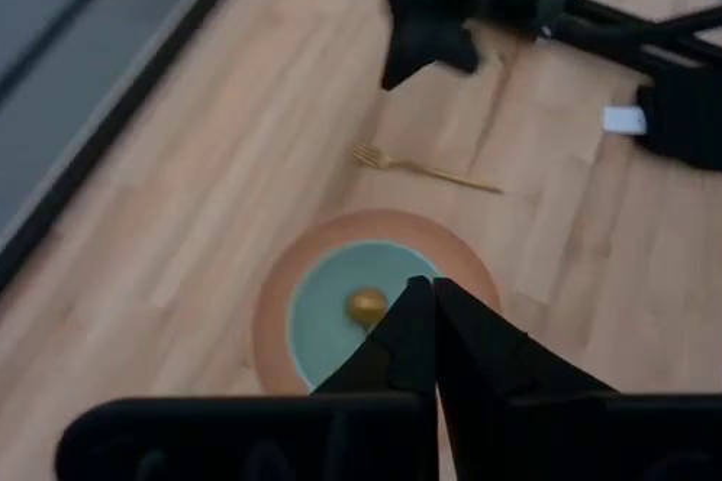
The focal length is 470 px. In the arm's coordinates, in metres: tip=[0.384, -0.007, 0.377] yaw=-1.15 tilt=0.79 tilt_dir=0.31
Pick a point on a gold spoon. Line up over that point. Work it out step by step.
Gold spoon: at (367, 304)
Spot straight below the gripper: (363, 411)
Gap right in the picture ~ 0.000 m
Gap up in the picture ~ 0.094 m
Picture right, in the arm's axes = (cos(yaw), sin(yaw)) = (cos(-1.15), sin(-1.15)) = (0.408, -0.913)
Picture up, in the arm's axes = (-sin(yaw), cos(yaw)) = (0.913, 0.408)
Move = gap right * picture right + gap up * picture up = 0.000 * (0.408, -0.913) + 0.094 * (0.913, 0.408) = (0.086, 0.038) m
Goal = tip + move = (0.384, -0.007) + (0.086, 0.038) = (0.470, 0.031) m
Length of the move = sqrt(0.086**2 + 0.038**2) = 0.094 m
Lined up already (within 0.02 m)? 0.094 >= 0.02, so no
